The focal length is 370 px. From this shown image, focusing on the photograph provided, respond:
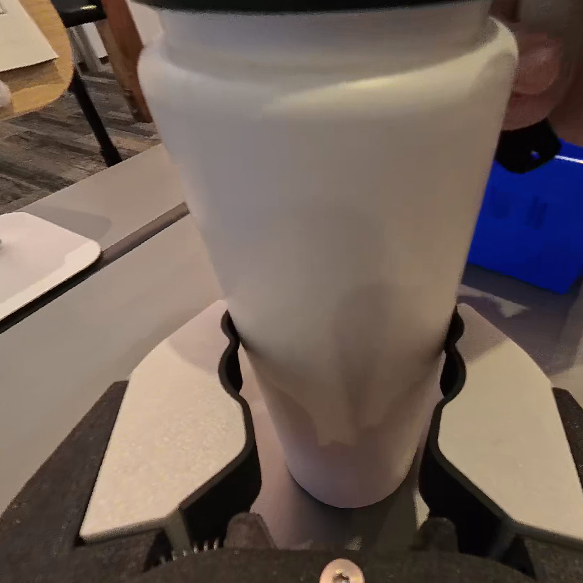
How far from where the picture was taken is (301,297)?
0.257 feet

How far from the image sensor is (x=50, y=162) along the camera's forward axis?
261.9 centimetres

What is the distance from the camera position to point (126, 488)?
66 mm

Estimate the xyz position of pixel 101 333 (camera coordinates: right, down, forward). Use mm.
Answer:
(-136, 35, 295)

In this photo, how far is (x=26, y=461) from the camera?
22.5 centimetres

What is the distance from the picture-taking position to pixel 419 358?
0.321 ft

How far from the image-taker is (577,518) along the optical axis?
0.168ft

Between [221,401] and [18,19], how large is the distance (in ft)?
1.075

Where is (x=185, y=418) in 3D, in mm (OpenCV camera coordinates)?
(-21, 28, 80)

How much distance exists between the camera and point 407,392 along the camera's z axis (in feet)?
0.347

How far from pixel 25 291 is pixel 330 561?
0.366 metres

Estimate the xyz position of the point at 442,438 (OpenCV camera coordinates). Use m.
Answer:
(0.031, 0.031, 0.068)

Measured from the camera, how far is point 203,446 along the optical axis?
0.239 feet

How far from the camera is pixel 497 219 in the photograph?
0.826 ft
